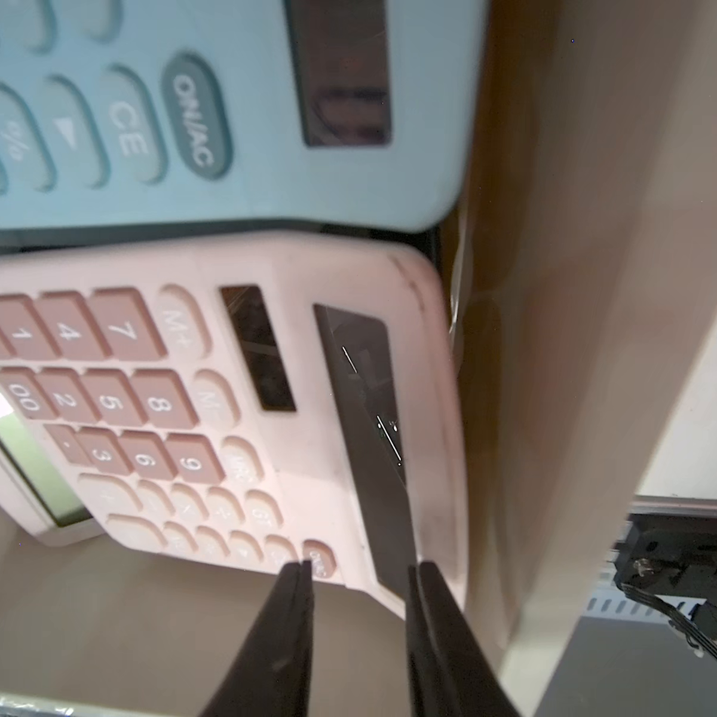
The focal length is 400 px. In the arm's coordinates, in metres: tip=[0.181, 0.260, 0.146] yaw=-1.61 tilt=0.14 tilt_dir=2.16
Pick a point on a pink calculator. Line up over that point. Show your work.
Pink calculator: pixel (196, 398)
Spot straight below the gripper: (379, 501)
Error right in the image ≈ -0.053 m
Error up in the image ≈ 0.025 m
Image right, in the arm's axes = (cos(yaw), sin(yaw)) = (cos(-1.61), sin(-1.61)) = (-0.039, -0.999)
Image up, in the arm's axes = (-sin(yaw), cos(yaw)) = (0.999, -0.039)
Move = error right * image right + error up * image up = -0.053 * (-0.039, -0.999) + 0.025 * (0.999, -0.039) = (0.027, 0.052) m
Target = tip + move = (0.181, 0.260) + (0.027, 0.052) = (0.208, 0.312) m
Length of the move = sqrt(0.027^2 + 0.052^2) = 0.059 m
Lined up to begin with (within 0.02 m)? 0.059 >= 0.02, so no
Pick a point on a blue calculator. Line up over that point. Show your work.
Blue calculator: pixel (62, 123)
Spot straight below the gripper: (379, 501)
Error right in the image ≈ -0.066 m
Error up in the image ≈ 0.087 m
Image right, in the arm's axes = (cos(yaw), sin(yaw)) = (cos(-1.61), sin(-1.61)) = (-0.039, -0.999)
Image up, in the arm's axes = (-sin(yaw), cos(yaw)) = (0.999, -0.039)
Move = error right * image right + error up * image up = -0.066 * (-0.039, -0.999) + 0.087 * (0.999, -0.039) = (0.089, 0.063) m
Target = tip + move = (0.181, 0.260) + (0.089, 0.063) = (0.270, 0.323) m
Length of the move = sqrt(0.089^2 + 0.063^2) = 0.109 m
Lined up to begin with (within 0.02 m)? 0.109 >= 0.02, so no
